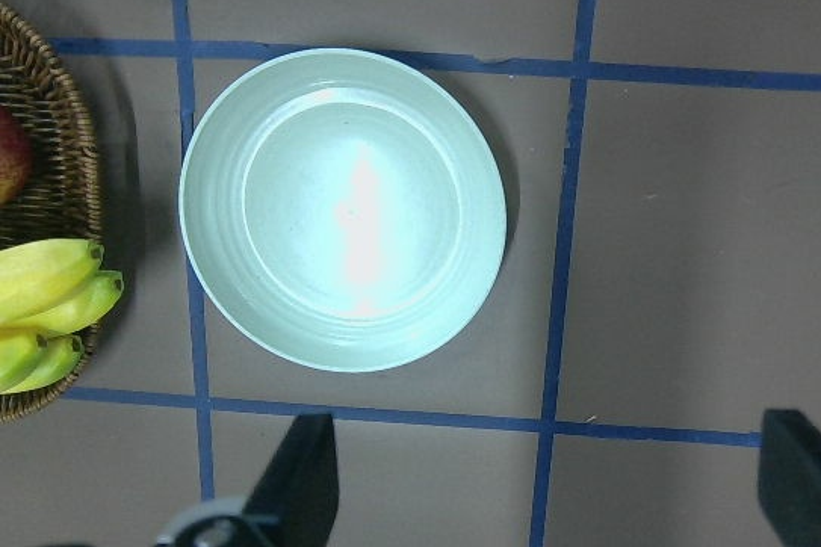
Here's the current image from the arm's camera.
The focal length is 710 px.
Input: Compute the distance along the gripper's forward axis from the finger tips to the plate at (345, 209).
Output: 28.6 cm along the approach axis.
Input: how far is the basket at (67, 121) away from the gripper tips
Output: 39.3 cm.
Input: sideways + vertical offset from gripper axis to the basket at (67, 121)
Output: Move the gripper 27.4 cm to the left and 6.2 cm up.
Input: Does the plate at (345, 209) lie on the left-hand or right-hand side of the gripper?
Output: Left, that's it.
